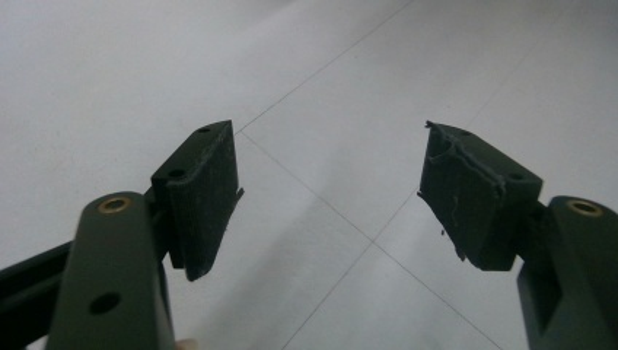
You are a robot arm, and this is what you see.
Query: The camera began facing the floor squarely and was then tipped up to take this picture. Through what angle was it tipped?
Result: Approx. 29°
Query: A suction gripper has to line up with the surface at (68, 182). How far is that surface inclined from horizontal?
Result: Approx. 0°
